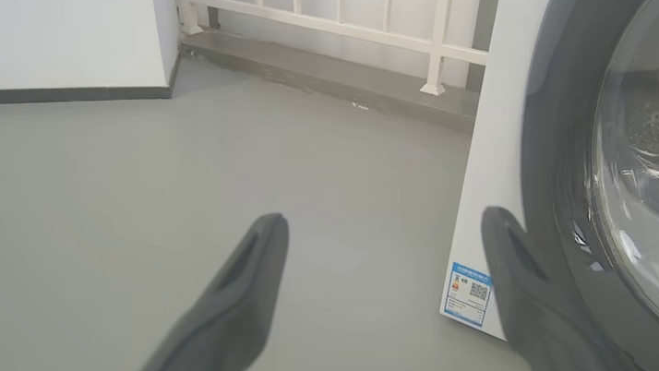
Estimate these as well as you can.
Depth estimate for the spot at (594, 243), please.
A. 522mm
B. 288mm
A.
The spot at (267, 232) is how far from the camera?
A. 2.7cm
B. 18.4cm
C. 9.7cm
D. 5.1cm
C.
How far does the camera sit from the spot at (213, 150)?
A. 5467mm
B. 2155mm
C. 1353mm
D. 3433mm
C.
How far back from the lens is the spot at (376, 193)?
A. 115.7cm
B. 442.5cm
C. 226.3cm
A.
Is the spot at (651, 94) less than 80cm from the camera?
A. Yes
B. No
A.
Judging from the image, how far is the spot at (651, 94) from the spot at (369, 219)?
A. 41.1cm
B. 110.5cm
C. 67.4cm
C.
